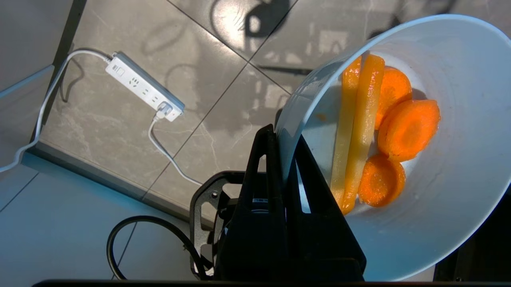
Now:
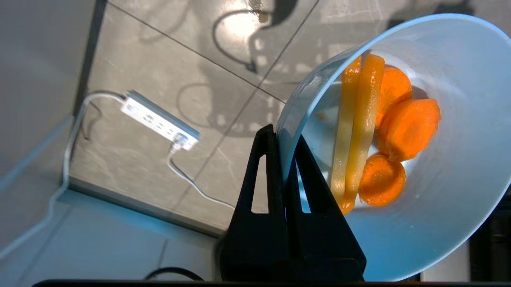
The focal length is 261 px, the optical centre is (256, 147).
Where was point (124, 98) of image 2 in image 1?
[110, 58]
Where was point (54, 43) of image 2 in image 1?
out of view
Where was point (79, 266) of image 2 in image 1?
[40, 233]
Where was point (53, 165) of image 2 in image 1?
[25, 121]
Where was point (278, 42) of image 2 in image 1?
[272, 16]
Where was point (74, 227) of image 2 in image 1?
[40, 193]
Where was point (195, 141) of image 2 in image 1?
[180, 113]
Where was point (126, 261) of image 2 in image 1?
[93, 234]
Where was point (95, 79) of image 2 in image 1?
[81, 34]
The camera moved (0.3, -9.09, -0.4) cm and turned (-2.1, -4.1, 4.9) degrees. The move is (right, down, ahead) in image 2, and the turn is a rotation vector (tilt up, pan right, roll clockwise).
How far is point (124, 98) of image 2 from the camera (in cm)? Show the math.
Same point in image 1: (110, 58)
Lens distortion: small
With the camera's turn undone = (110, 58) rotated by (2.1, 4.1, -4.9) degrees = (125, 63)
Parallax in y = 63 - 98 = -35 px
Pixels from centre = 63 - 147 = -84 px
Depth = (focal length * move down - pixels from centre * move ahead) / parallax = (261 * (-9.09) - (-84) * (-0.4)) / (-35) = (-2372.49 - 33.6) / (-35) = -2406.09 / (-35) = 68.7 cm
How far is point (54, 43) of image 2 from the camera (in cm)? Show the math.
Same point in image 1: out of view, so can't triangulate
Estimated depth: about 39.0 cm
